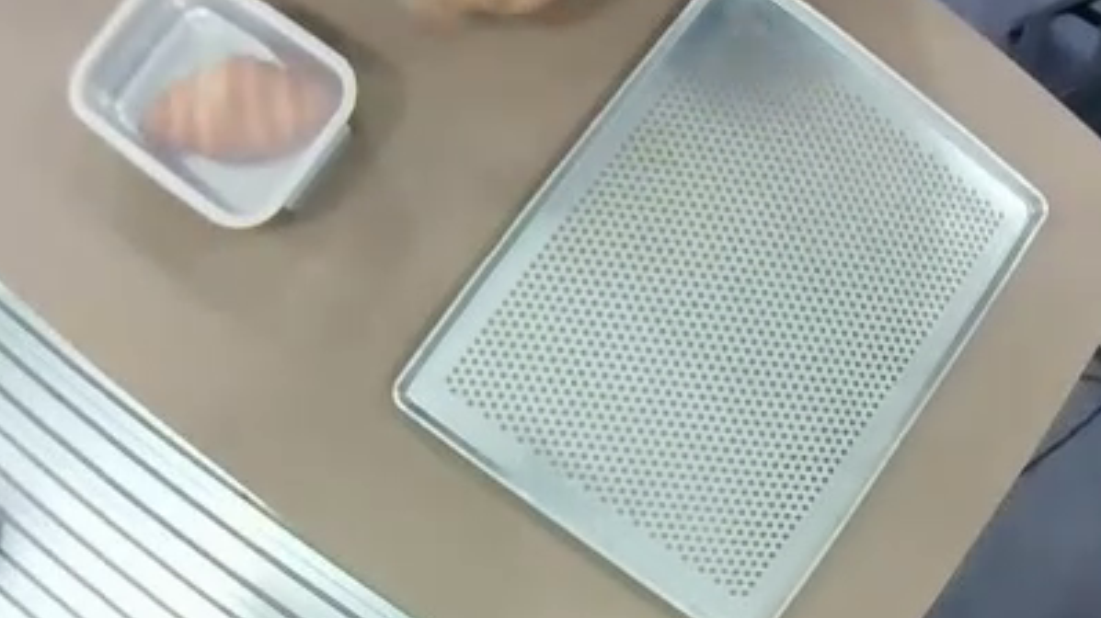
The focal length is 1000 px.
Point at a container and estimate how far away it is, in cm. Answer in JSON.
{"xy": [183, 17], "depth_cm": 63.8}
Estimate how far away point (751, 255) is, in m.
0.691
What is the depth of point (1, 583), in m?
0.757
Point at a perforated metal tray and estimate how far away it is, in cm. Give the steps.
Pixel: (705, 335)
Opposite edges: (558, 172), (904, 432)
Apparent span = sqrt((904 - 558)**2 + (432 - 172)**2) = 433 px
Real span ~ 30.6 cm
Distance from the camera = focal length * real span / apparent span = 1000 * 30.6 / 433 = 70.7 cm
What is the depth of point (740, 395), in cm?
68.9
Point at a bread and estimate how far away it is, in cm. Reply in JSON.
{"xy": [244, 111], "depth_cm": 61.4}
